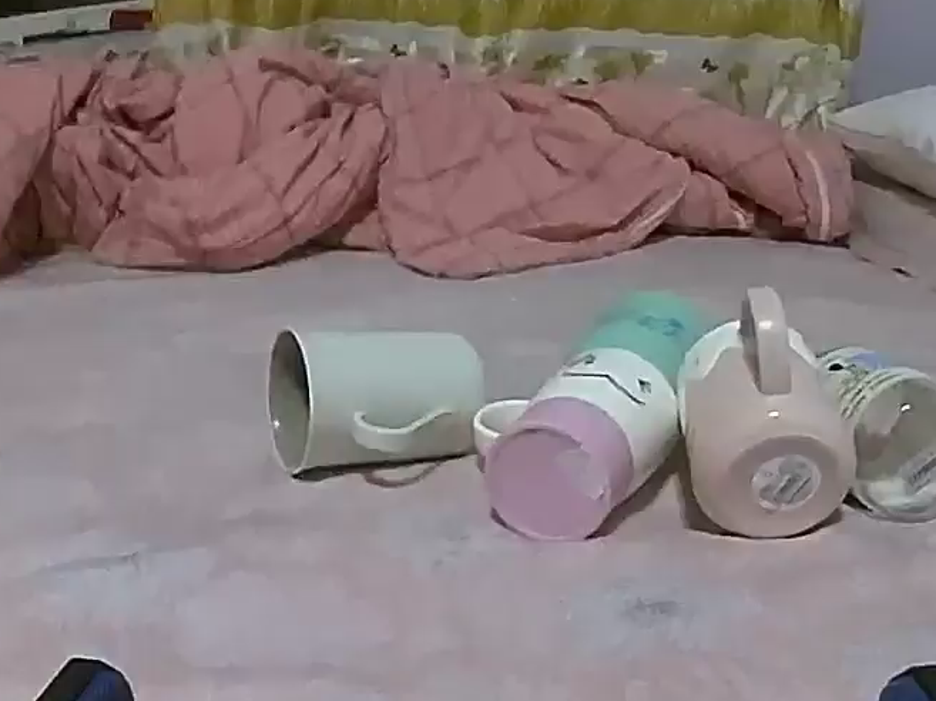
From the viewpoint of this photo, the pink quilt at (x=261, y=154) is 1.08 metres away.
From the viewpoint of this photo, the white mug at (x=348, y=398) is 0.47 metres away.
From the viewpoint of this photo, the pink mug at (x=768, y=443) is 0.40 metres away.
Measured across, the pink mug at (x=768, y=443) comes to 0.08 metres.
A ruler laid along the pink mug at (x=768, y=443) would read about 0.12 metres.
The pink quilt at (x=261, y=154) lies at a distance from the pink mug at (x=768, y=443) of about 0.88 metres.
